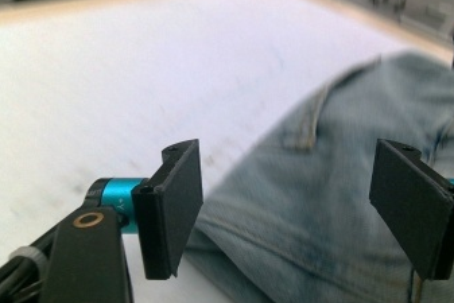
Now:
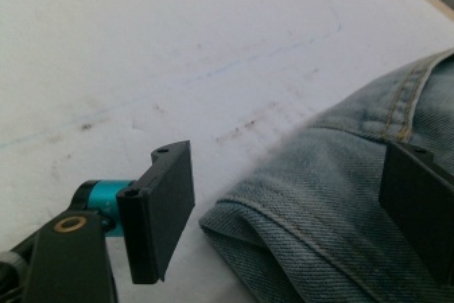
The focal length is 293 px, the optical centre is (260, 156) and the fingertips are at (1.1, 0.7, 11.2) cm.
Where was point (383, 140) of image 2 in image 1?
[296, 149]
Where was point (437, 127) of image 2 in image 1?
[334, 133]
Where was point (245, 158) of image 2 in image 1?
[207, 186]
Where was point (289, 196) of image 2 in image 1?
[239, 208]
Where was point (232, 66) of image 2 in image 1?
[190, 118]
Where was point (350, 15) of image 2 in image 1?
[290, 52]
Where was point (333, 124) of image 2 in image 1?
[263, 143]
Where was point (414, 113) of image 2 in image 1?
[316, 125]
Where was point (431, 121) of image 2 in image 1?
[330, 129]
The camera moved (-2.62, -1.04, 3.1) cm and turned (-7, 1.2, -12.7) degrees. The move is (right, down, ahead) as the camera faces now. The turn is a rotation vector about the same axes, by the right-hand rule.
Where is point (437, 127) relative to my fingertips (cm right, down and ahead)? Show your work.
Match in image 1: (334, 133)
Lens distortion: small
With the camera's turn undone = (334, 133) rotated by (7, -1.2, 12.7) degrees = (336, 113)
Shift in x = 336 - 437 = -101 px
Pixels from centre = 336 - 260 = 76 px
Depth = (focal length * move right - pixels from centre * move ahead) / shift = (293 * (-2.62) - 76 * 3.1) / (-101) = (-767.66 - 235.6) / (-101) = -1003.26 / (-101) = 9.9 cm
Right of the camera = (x - centre x) * depth / focal length = (437 - 260) * 9.9 / 293 = 6.0 cm
Down from the camera = (y - centre y) * depth / focal length = (127 - 156) * 9.9 / 293 = -1.0 cm
Offset = (right, down, depth) - fingertips = (6.0, -1.0, 9.9) - (1.1, 0.7, 11.2) = (4.9, -1.7, -1.3) cm
Between the fingers? no
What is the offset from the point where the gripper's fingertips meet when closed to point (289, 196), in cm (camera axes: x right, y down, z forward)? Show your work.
Match in image 1: (239, 208)
Lens distortion: small
With the camera's turn undone = (239, 208) rotated by (7, -1.2, 12.7) degrees = (226, 166)
Shift in x = 226 - 289 = -63 px
Pixels from centre = 226 - 260 = -34 px
Depth = (focal length * move right - pixels from centre * move ahead) / shift = (293 * (-2.62) - (-34) * 3.1) / (-63) = (-767.66 - (-105.4)) / (-63) = -662.26 / (-63) = 10.5 cm
Right of the camera = (x - centre x) * depth / focal length = (289 - 260) * 10.5 / 293 = 1.0 cm
Down from the camera = (y - centre y) * depth / focal length = (196 - 156) * 10.5 / 293 = 1.4 cm
Offset = (right, down, depth) - fingertips = (1.0, 1.4, 10.5) - (1.1, 0.7, 11.2) = (-0.1, 0.7, -0.7) cm
Between the fingers? yes
